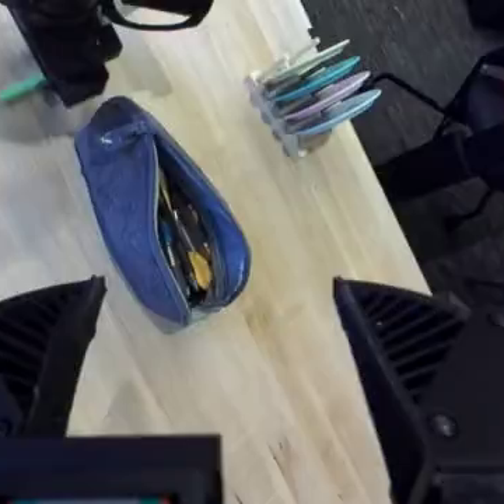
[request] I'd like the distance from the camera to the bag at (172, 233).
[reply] 52.4 cm.
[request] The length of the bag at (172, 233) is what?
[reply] I make the bag at (172, 233) about 22.9 cm.
